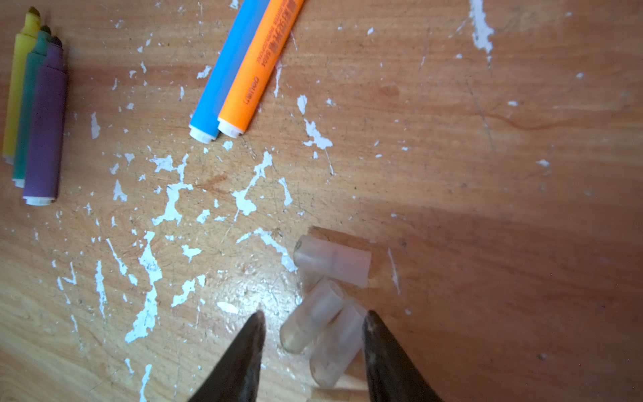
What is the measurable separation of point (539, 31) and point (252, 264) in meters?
0.172

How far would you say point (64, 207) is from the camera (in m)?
0.175

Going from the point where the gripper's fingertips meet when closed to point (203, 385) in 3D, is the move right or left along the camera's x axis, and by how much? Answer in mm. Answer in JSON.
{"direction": "left", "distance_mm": 28}

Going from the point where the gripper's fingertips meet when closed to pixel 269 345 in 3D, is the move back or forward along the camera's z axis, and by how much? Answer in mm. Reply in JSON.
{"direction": "forward", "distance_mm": 29}

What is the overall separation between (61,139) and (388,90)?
0.246 meters

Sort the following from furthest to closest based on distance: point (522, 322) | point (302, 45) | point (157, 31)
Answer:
1. point (157, 31)
2. point (302, 45)
3. point (522, 322)

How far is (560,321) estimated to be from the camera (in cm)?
9.1

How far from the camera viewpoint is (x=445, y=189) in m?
0.105

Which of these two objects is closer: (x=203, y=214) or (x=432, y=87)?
(x=432, y=87)

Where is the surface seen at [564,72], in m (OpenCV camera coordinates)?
(0.106, -0.048, 0.095)

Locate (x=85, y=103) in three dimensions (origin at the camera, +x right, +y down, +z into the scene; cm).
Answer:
(-17.9, -6.7, 17.6)

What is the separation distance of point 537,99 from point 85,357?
0.305m

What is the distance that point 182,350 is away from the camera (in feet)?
0.453

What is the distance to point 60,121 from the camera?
0.176 metres

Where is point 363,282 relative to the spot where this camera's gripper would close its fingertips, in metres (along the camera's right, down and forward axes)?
(0.026, -0.010, 0.017)

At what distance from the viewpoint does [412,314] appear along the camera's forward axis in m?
0.105

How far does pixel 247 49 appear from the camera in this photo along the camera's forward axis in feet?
0.405

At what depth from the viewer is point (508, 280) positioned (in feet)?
0.316

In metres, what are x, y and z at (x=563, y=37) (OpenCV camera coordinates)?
(0.107, -0.063, 0.096)

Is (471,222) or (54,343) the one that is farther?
(54,343)

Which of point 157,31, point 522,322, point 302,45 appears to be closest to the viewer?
point 522,322

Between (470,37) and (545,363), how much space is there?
0.136 m

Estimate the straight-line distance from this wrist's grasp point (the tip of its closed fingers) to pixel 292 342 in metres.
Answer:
0.028

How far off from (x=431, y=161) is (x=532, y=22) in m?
0.070

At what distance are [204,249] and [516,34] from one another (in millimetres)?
190

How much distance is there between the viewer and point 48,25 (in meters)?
0.195

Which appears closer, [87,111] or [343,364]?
[343,364]
